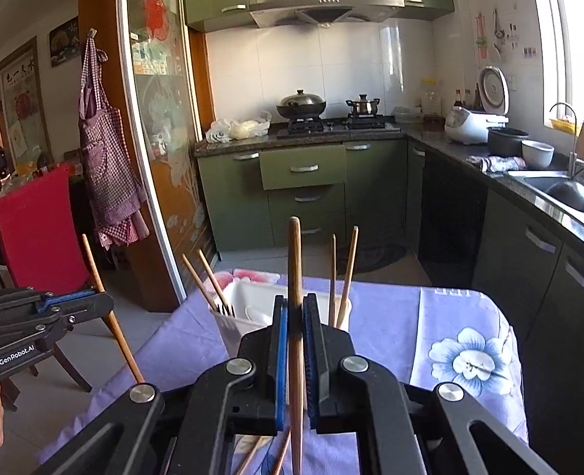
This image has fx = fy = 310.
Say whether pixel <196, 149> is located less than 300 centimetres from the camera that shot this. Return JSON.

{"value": true}

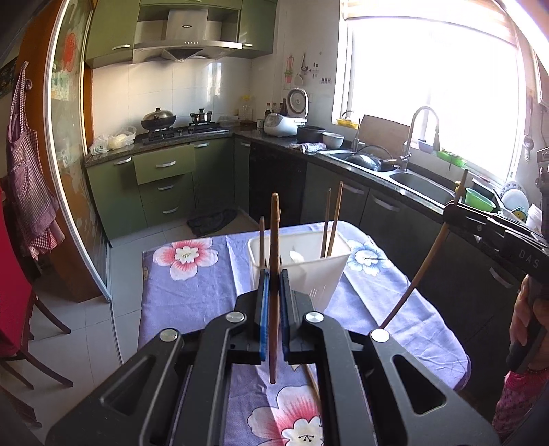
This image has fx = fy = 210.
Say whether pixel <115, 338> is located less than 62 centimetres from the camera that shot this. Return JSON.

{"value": false}

